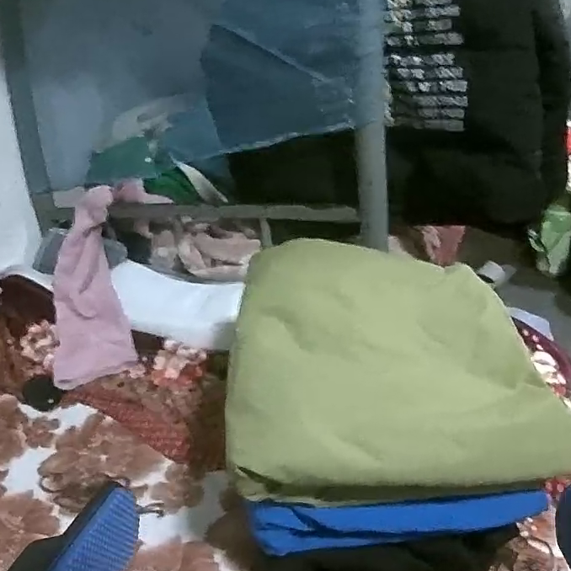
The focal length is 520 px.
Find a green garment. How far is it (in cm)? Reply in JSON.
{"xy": [381, 379], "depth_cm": 49.4}
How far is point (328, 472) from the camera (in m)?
0.412
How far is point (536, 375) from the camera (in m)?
0.507
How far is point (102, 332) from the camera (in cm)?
92.2
